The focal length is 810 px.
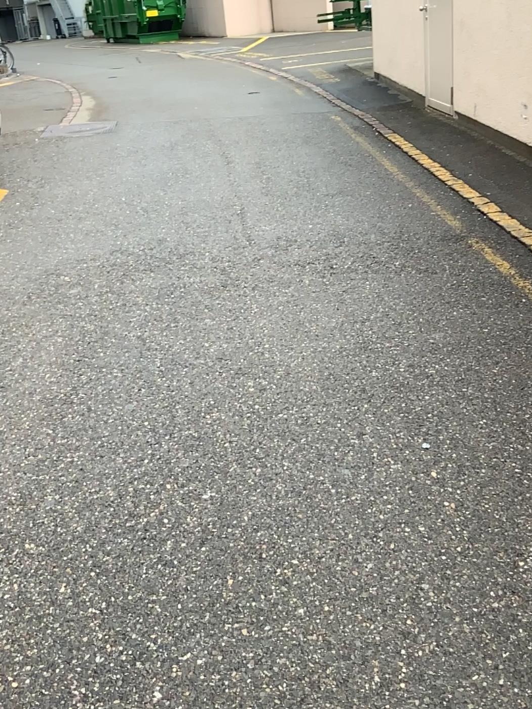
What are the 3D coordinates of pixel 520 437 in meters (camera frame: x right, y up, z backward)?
(0.90, -0.30, -2.86)

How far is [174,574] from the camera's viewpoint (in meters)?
2.35

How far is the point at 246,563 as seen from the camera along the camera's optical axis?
2.36 m

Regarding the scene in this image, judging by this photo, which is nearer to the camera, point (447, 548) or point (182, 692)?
point (182, 692)

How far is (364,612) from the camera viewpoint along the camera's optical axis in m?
2.16

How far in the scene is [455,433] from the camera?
2924 millimetres

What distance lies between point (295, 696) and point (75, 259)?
3.40 m

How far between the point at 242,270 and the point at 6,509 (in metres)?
2.21

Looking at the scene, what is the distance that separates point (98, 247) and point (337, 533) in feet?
9.93

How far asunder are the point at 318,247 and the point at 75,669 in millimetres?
3166

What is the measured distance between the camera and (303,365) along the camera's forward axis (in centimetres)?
347

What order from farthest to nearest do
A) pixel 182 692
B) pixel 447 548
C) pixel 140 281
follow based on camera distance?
pixel 140 281
pixel 447 548
pixel 182 692

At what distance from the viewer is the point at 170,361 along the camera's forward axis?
11.8ft

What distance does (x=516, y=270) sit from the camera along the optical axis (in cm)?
432

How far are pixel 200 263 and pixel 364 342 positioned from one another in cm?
140

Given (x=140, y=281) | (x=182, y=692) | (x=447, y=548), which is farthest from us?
(x=140, y=281)

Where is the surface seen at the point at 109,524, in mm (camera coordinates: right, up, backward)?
(-486, -530, -2578)

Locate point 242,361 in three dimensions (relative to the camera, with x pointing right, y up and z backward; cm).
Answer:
(-10, -3, -354)

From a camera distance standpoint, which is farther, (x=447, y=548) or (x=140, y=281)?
(x=140, y=281)

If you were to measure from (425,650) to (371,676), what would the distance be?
16 cm

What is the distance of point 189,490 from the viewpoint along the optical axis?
2.71 metres

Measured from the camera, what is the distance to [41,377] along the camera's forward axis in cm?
353
